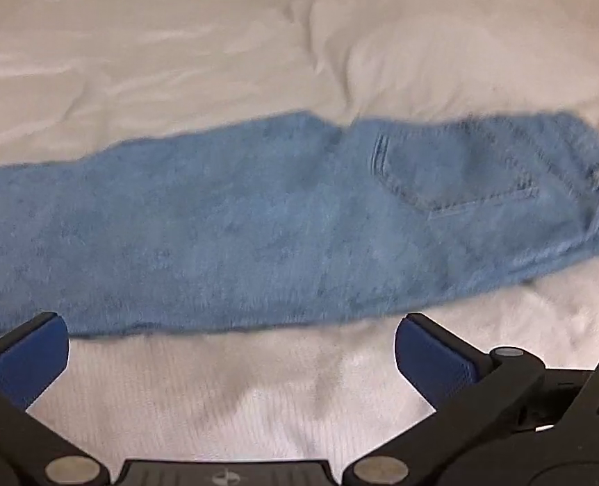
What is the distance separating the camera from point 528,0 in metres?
0.794

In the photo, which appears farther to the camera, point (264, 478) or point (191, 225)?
point (191, 225)

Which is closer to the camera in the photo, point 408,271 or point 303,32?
point 408,271

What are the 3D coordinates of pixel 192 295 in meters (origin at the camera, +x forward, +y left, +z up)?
(0.306, 0.064, -0.032)

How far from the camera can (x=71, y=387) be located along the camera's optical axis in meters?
0.255

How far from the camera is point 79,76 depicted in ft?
2.052

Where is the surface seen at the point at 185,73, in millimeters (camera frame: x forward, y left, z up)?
(646, 148, 225)

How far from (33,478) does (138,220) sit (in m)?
0.308

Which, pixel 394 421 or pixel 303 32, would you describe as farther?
pixel 303 32

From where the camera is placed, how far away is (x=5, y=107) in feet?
1.815

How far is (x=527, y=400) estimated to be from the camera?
81 mm

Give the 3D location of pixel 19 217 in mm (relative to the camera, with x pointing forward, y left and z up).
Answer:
(341, 205, 17)

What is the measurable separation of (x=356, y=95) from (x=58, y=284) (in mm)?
429

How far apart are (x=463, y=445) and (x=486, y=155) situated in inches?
15.05

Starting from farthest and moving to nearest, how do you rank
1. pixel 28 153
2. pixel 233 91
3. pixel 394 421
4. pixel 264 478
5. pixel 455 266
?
pixel 233 91
pixel 28 153
pixel 455 266
pixel 394 421
pixel 264 478

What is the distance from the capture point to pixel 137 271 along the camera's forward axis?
0.313 meters

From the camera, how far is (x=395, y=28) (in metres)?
0.661

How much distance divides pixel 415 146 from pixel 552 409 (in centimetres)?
36.1

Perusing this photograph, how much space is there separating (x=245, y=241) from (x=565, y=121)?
1.045ft

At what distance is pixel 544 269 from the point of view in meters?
0.343

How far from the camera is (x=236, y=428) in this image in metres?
0.246

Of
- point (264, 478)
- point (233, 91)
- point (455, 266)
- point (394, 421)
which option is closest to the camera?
point (264, 478)

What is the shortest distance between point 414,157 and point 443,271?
0.122 m
